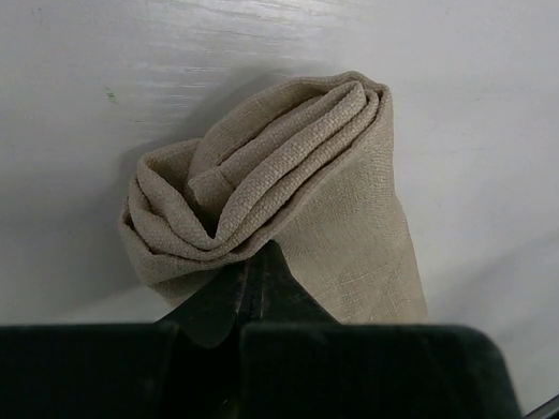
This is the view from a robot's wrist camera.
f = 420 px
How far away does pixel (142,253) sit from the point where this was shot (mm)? About 114 millimeters.
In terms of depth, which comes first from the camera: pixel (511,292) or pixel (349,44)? Pixel (349,44).
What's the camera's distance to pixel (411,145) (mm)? About 178 millimeters.
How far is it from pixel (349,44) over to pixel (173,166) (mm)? About 73 millimeters.
